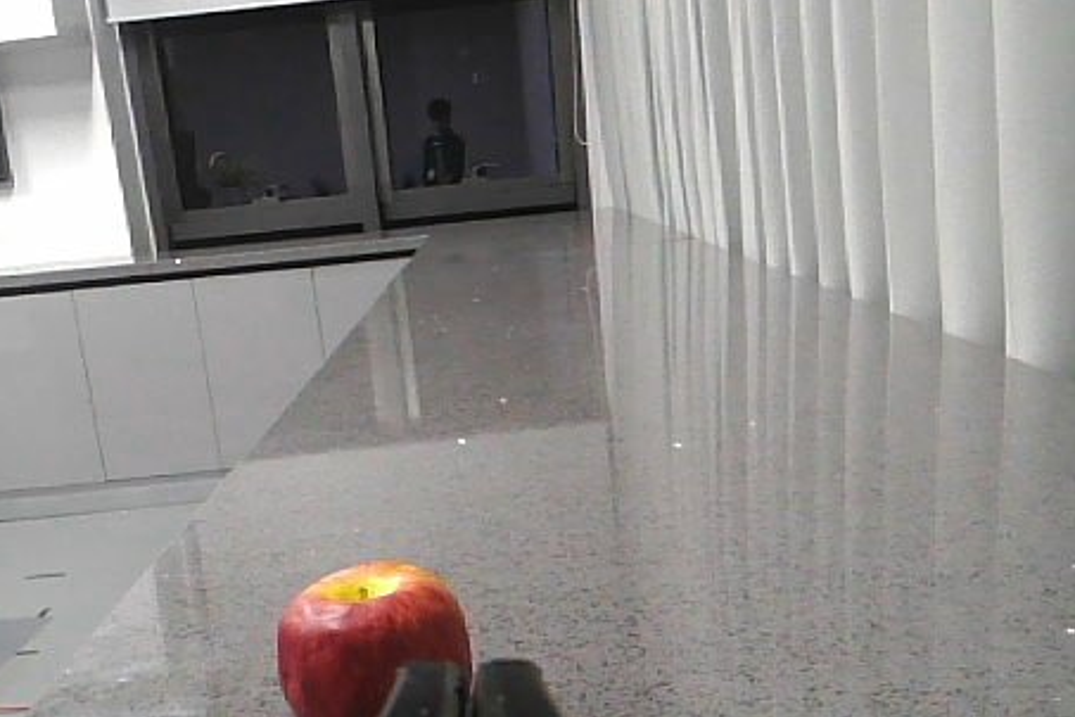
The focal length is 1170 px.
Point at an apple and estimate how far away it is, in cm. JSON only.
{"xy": [361, 649], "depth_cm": 40.5}
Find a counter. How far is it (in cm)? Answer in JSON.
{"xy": [781, 635], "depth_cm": 50.3}
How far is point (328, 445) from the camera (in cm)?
96.4
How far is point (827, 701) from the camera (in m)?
0.44
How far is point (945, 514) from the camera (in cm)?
62.8
